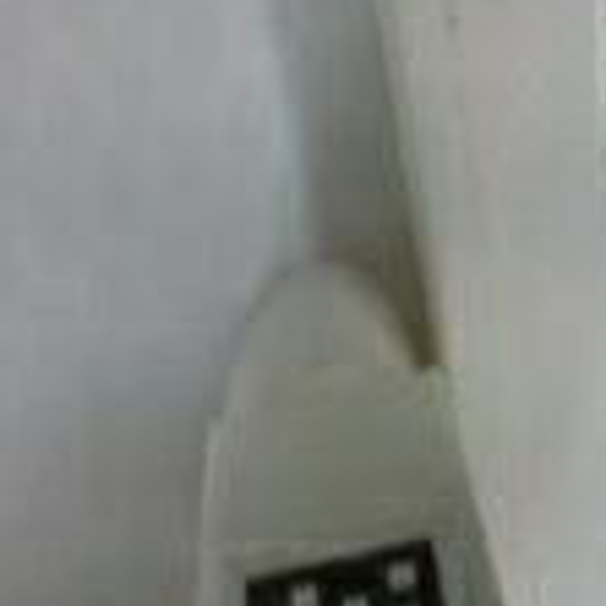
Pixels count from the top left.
camera proximity the surface at x=455, y=581 vs the surface at x=2, y=494: The surface at x=455, y=581
the surface at x=155, y=357 camera range: 5.5 inches
depth reading for the surface at x=292, y=35: 5.2 inches
depth of the surface at x=428, y=363: 5.3 inches
the surface at x=161, y=204 observed depth: 5.3 inches
distance from camera to the surface at x=199, y=199: 5.3 inches
